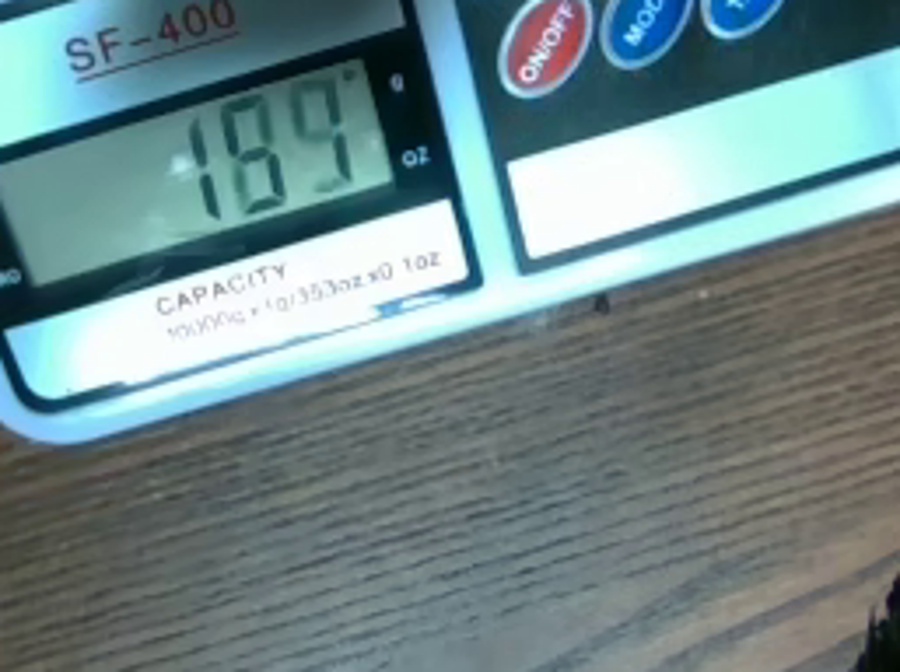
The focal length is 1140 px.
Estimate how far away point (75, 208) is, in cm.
15.5
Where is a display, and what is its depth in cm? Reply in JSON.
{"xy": [274, 152], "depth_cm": 15.5}
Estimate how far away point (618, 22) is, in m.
0.154
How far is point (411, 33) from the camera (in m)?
0.151
